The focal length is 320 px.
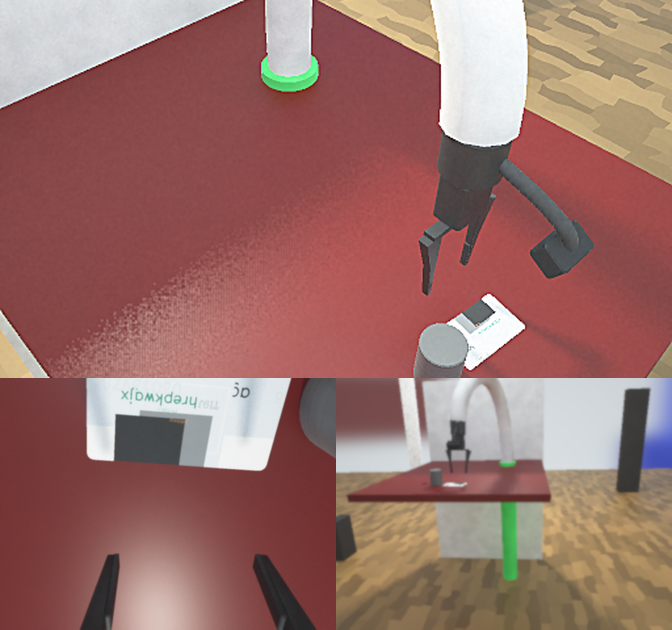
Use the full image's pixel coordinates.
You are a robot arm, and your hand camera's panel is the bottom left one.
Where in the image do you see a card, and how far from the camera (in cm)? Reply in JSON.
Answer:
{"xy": [185, 420], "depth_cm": 14.4}

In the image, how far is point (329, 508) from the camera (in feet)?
0.574

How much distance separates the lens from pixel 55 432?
142 millimetres

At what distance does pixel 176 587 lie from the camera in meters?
0.193

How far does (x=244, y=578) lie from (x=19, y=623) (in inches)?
5.61

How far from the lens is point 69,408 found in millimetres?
137

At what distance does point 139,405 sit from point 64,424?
34mm

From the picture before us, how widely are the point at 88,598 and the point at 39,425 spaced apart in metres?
0.107

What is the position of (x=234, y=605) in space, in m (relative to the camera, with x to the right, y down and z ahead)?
(0.042, 0.065, 0.205)

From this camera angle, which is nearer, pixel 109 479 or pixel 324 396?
pixel 324 396

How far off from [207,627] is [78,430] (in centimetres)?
15.1

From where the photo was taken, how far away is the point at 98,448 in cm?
14.6

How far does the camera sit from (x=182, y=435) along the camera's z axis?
14.7 cm

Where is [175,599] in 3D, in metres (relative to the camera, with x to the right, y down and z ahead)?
(0.005, 0.059, 0.198)

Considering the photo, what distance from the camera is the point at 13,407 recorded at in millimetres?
135

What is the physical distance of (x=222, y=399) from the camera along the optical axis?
0.141m
